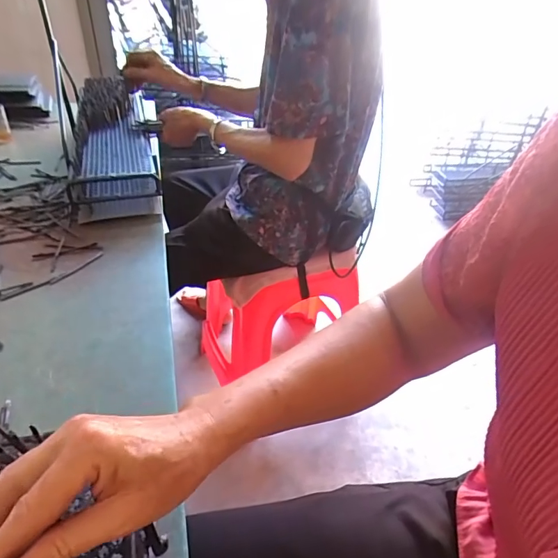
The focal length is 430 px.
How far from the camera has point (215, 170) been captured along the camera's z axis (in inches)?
47.08

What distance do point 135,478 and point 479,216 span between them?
0.876 feet

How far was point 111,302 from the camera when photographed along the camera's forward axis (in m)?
0.61

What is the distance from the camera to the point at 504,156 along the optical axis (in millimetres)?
2301

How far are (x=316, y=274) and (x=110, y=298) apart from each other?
0.48 meters

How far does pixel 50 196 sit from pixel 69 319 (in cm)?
37.4

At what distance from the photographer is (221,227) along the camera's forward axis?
2.902 ft

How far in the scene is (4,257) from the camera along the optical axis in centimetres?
67.7

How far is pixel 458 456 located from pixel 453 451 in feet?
0.06

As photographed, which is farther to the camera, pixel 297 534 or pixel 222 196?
pixel 222 196

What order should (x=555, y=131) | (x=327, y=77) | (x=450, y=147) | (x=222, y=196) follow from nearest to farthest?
(x=555, y=131), (x=327, y=77), (x=222, y=196), (x=450, y=147)

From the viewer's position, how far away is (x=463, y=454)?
109.4 cm

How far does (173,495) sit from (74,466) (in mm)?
57

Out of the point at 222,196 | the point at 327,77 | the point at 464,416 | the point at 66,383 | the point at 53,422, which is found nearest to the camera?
the point at 53,422

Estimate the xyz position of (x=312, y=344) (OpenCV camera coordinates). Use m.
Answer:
(0.027, 0.054, 0.347)

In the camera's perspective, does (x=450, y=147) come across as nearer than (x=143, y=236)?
No

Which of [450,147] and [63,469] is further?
[450,147]

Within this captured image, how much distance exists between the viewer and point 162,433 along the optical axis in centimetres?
24.5

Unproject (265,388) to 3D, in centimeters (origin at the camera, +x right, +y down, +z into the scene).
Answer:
(-0.9, 7.6, 29.5)

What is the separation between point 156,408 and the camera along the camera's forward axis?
1.541ft

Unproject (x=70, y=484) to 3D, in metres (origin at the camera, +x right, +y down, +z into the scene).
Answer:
(-0.102, 0.101, 0.205)

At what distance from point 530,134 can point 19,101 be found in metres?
2.27

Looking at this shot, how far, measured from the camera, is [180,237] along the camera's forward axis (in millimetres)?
889
